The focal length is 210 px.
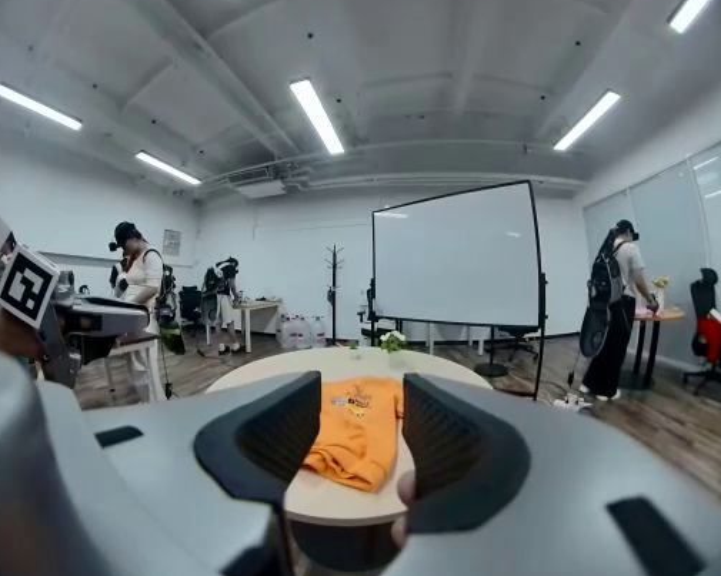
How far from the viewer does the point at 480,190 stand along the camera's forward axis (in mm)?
1183

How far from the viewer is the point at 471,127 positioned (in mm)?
2786

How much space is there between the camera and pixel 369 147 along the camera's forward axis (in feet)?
8.384

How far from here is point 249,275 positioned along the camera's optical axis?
4070 mm

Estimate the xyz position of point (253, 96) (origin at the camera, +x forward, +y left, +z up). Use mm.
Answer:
(1927, 1368, 2377)

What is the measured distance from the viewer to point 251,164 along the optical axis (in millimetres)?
3591

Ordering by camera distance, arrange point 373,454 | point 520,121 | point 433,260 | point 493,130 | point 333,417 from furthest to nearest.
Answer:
point 493,130 → point 520,121 → point 433,260 → point 333,417 → point 373,454

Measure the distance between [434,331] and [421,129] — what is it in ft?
11.292

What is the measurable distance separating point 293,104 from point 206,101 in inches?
48.29

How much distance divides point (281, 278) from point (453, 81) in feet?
13.725

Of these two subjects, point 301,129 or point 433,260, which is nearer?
point 433,260

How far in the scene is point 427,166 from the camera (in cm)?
347.1

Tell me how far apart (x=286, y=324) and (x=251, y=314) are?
1.100 metres

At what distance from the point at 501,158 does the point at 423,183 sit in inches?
68.28

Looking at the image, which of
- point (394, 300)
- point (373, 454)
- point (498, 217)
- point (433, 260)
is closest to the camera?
point (373, 454)

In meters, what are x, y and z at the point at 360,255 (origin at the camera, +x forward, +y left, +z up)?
(3.599, 0.000, 0.545)

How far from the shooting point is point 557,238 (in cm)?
294.7

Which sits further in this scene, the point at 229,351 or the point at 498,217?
the point at 229,351

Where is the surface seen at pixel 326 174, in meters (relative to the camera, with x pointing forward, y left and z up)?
(3.570, 0.634, 2.063)

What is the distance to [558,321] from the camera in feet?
9.650

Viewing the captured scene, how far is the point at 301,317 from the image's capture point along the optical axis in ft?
11.934

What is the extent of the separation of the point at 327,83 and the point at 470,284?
2950mm

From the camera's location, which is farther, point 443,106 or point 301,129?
point 301,129
